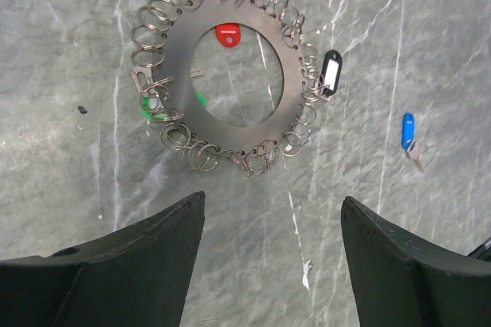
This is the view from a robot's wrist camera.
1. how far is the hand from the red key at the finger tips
6.6 in
